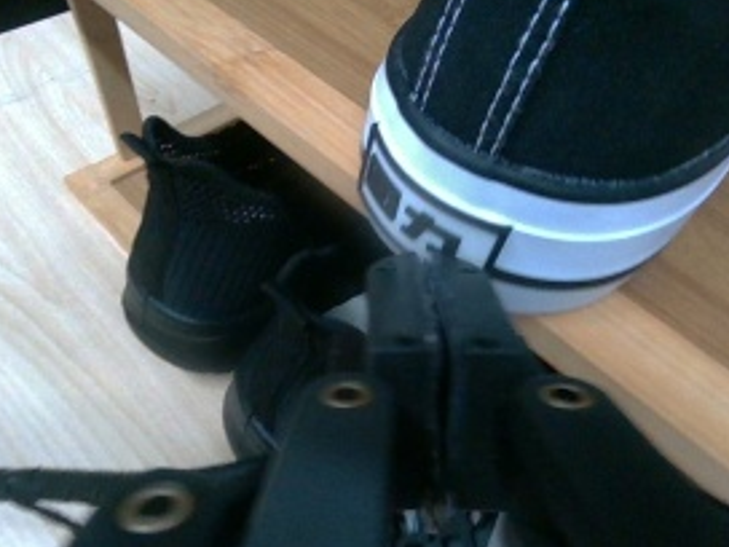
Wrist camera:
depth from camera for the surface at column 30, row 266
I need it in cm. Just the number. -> 33.6
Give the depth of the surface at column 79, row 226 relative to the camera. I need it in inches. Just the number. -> 14.1
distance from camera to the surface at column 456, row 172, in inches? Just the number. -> 4.1
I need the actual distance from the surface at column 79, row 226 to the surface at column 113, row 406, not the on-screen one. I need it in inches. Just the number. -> 5.0
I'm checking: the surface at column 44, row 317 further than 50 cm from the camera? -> no
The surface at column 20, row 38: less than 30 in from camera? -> yes
